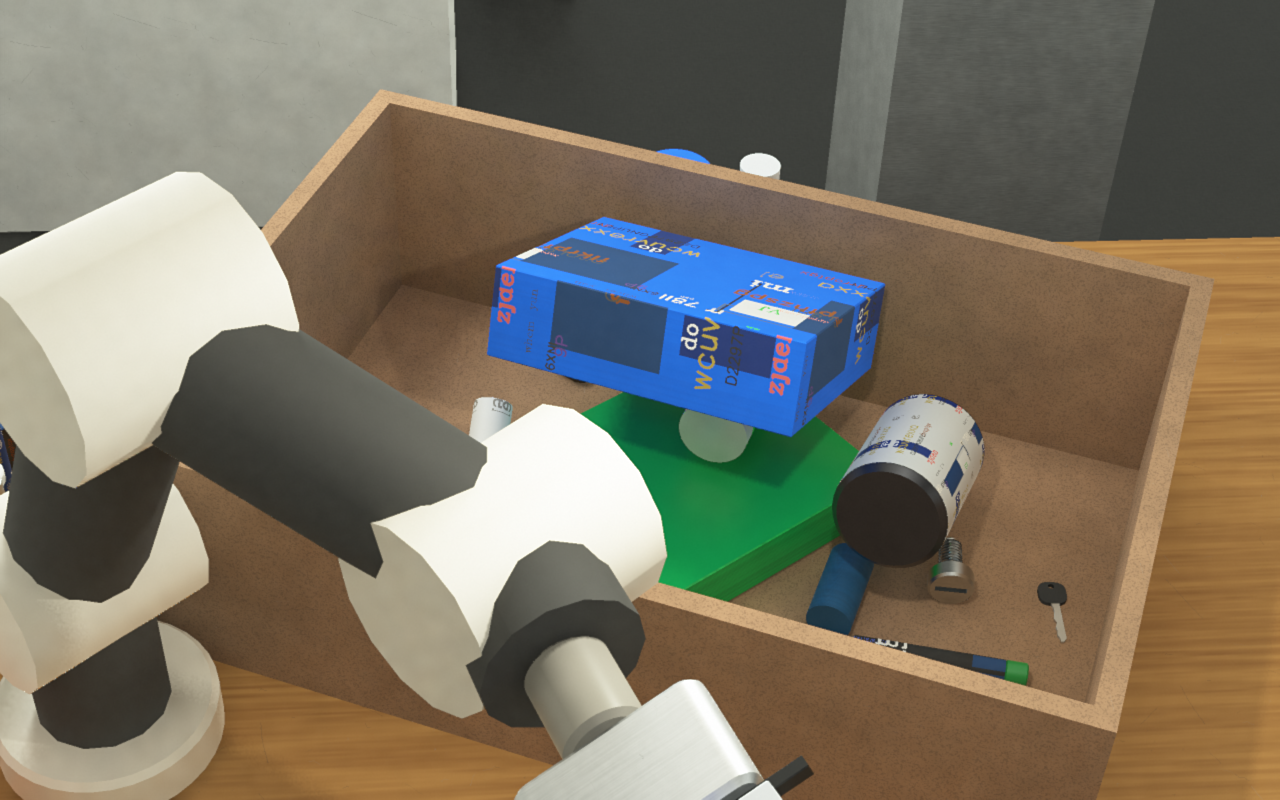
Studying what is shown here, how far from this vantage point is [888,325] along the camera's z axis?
1.364 m

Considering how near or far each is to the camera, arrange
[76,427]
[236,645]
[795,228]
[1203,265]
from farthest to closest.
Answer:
[1203,265] > [795,228] > [236,645] > [76,427]

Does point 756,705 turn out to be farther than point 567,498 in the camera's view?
Yes

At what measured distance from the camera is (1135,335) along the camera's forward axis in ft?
4.257

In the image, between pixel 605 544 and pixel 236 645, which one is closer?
pixel 605 544

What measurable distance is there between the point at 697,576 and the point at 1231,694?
13.63 inches

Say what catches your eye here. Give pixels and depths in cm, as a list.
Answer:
- box [687,323]: 116.4 cm
- cylinder [839,590]: 123.5 cm

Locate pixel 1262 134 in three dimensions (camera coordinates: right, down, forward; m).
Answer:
(0.986, -0.420, 3.058)

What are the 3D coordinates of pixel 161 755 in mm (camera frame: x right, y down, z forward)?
(-278, 206, 1120)

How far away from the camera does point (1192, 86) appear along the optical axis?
3.157m

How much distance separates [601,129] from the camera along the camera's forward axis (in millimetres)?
3013

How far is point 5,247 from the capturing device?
2747 mm

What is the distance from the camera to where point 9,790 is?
44.91 inches

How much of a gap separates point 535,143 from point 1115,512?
481mm

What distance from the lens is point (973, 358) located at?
1.357m

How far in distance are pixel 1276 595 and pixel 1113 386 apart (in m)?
0.176

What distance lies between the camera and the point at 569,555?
2.763ft

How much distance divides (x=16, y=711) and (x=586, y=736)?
0.488 metres
